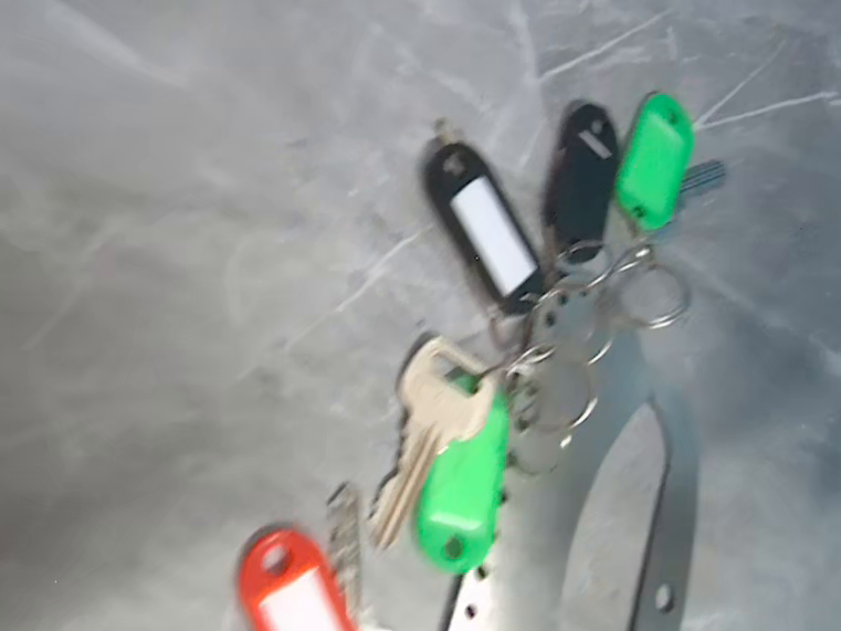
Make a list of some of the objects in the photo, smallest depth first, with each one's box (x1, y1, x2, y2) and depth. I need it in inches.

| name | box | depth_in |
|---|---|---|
| green key tag | [416, 395, 509, 575] | 7.6 |
| metal key | [371, 337, 501, 549] | 7.7 |
| black key tag | [422, 139, 546, 315] | 8.0 |
| black key tag | [544, 102, 621, 264] | 8.8 |
| green key tag | [616, 92, 694, 232] | 9.4 |

